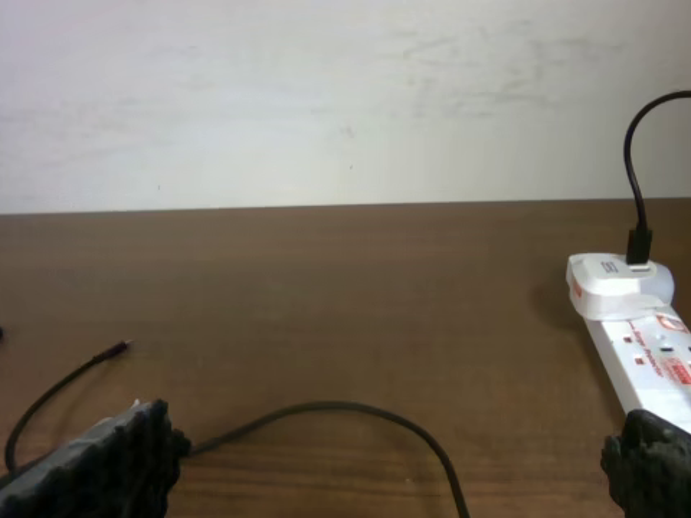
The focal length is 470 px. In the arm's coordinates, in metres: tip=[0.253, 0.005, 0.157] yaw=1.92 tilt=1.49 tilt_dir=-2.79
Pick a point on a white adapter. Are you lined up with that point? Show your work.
White adapter: pixel (619, 281)
Where the gripper would land, going straight down: below the image
Error right in the image ~ 0.155 m
Error up in the image ~ 0.224 m
Image right, in the arm's axes = (cos(yaw), sin(yaw)) = (cos(1.92), sin(1.92)) = (-0.342, 0.940)
Image up, in the arm's axes = (-sin(yaw), cos(yaw)) = (-0.940, -0.342)
Move = error right * image right + error up * image up = 0.155 * (-0.342, 0.940) + 0.224 * (-0.940, -0.342) = (-0.264, 0.069) m
Target = tip + move = (0.253, 0.005) + (-0.264, 0.069) = (-0.011, 0.074) m
Length of the move = sqrt((-0.264)**2 + 0.069**2) = 0.273 m
Lined up (within 0.02 m)? 0.273 >= 0.02, so no
